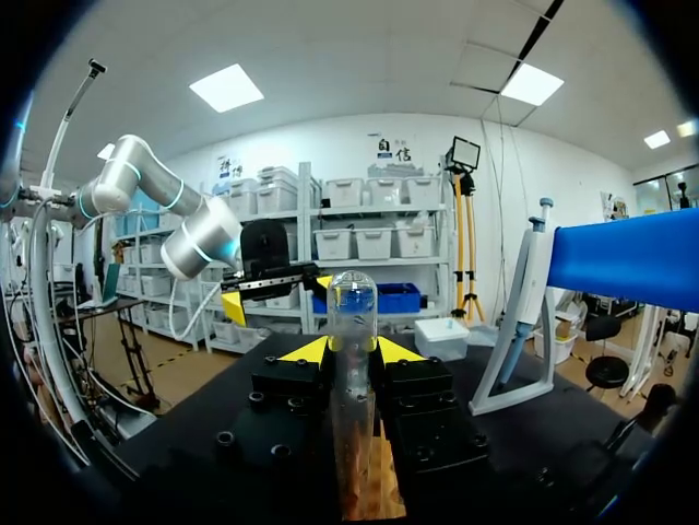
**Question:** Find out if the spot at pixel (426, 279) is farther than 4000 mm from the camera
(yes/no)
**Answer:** no

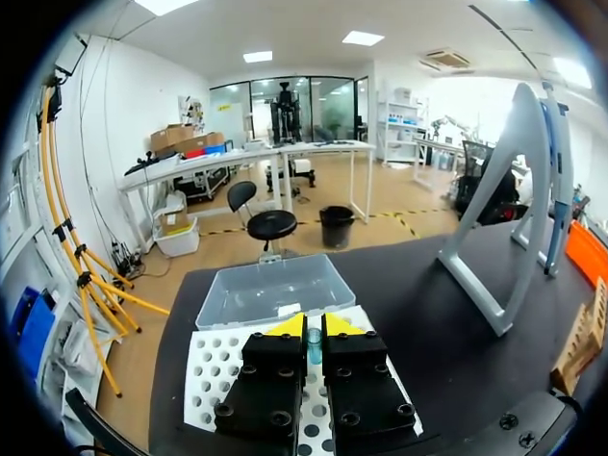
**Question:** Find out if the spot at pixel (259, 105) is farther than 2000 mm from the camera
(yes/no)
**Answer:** yes

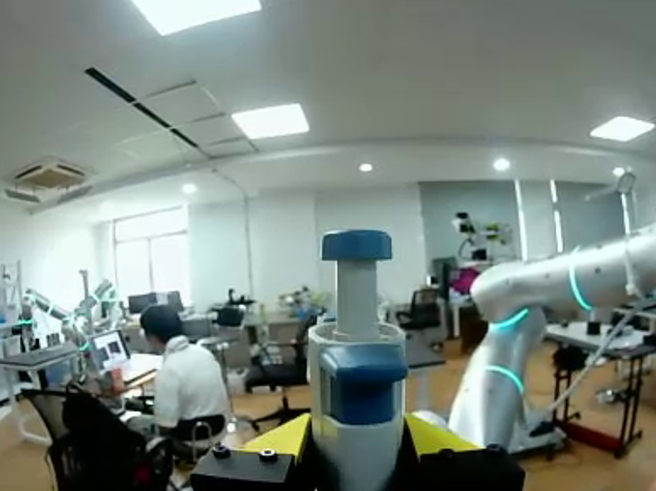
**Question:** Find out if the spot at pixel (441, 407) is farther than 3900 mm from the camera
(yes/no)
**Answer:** no

